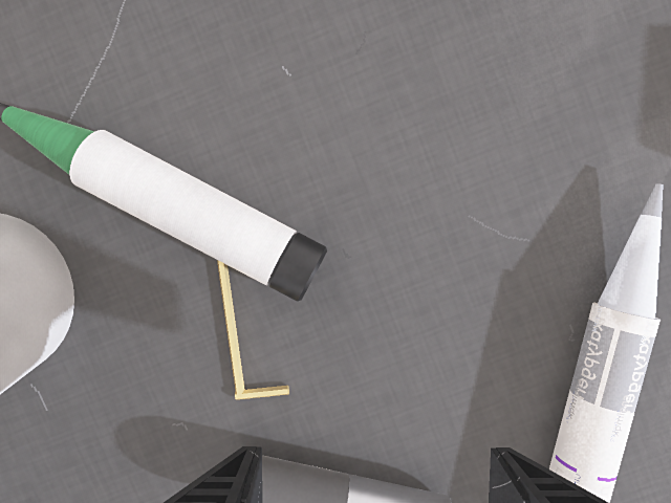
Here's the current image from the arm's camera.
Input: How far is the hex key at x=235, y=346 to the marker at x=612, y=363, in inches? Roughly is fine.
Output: About 4in
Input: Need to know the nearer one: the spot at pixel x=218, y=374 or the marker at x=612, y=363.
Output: The marker at x=612, y=363
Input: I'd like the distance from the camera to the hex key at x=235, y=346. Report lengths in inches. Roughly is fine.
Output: About 6in
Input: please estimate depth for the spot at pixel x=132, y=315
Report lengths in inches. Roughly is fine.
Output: About 6in
